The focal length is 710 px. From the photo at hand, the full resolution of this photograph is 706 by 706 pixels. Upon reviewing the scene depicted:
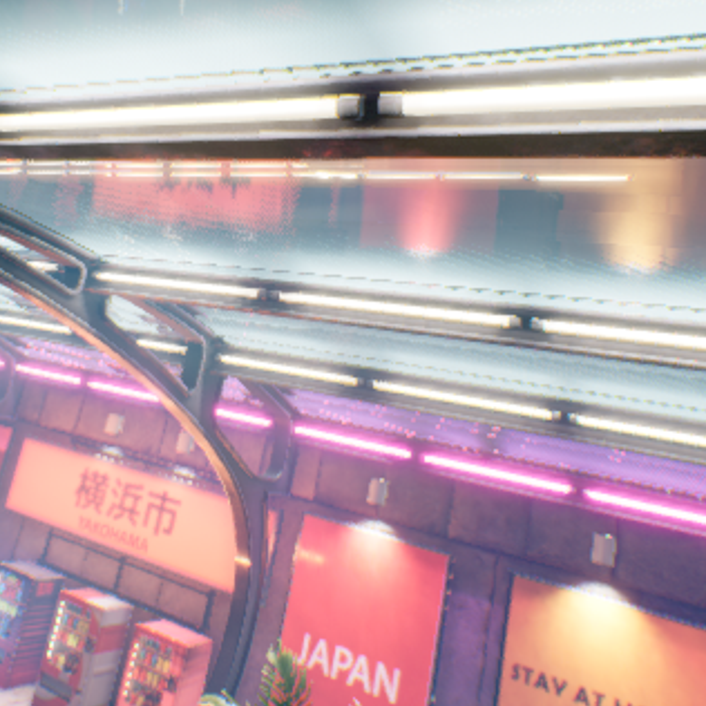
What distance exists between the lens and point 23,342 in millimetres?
17073

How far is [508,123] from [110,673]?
14.3m

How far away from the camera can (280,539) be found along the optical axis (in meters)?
13.7

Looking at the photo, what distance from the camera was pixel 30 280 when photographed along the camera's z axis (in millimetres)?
6933

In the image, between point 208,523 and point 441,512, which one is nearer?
point 441,512

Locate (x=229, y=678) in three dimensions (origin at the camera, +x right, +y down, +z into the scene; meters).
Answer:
(-2.09, 5.08, 12.10)

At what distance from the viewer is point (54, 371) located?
1522cm

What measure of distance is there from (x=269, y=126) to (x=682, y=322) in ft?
12.6

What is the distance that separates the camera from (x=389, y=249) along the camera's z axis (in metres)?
37.0

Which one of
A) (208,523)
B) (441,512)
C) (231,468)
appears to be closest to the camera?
(231,468)

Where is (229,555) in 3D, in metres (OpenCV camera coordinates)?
(-2.40, 3.65, 13.70)

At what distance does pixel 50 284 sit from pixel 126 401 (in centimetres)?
738

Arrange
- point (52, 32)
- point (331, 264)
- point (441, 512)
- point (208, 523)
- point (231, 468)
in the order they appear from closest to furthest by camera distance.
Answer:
point (231, 468) < point (441, 512) < point (208, 523) < point (52, 32) < point (331, 264)

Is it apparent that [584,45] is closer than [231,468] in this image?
No

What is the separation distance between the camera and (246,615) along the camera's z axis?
12382mm

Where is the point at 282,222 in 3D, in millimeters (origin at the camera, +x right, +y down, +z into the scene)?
(-4101, -7462, 39563)

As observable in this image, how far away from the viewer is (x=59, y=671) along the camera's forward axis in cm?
1354

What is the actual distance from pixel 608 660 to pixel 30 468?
38.3 feet

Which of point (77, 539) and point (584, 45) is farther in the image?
point (77, 539)

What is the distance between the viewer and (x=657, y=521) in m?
10.9

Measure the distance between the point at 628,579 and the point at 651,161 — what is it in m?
10.2

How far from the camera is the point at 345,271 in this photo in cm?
3763

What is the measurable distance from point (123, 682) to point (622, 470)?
9083mm
